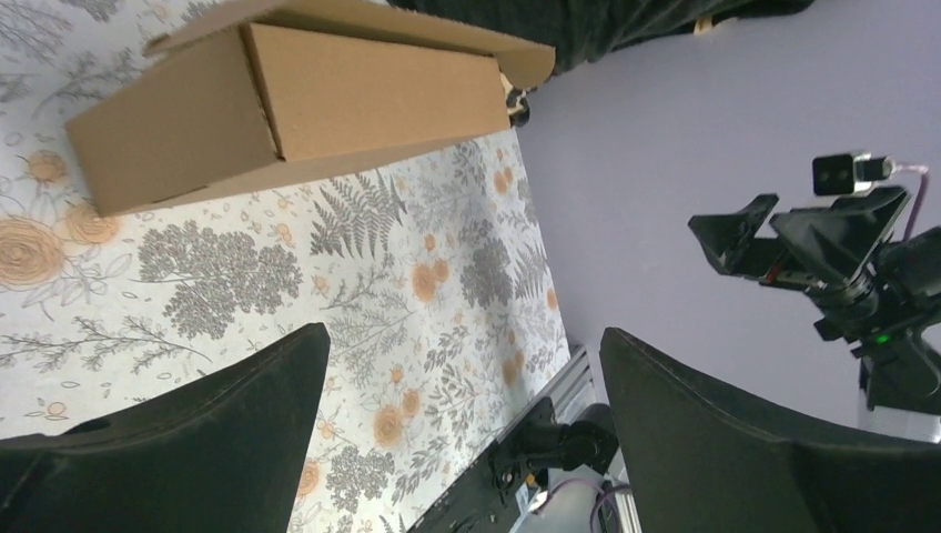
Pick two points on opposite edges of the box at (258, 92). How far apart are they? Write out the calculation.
True size ~ 32.1 cm
Opposite edges: (66, 128), (530, 42)
Apparent size = sqrt((530 - 66)**2 + (128 - 42)**2) = 472 px
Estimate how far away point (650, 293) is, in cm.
89.5
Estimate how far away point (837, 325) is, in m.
0.482
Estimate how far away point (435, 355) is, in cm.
57.6
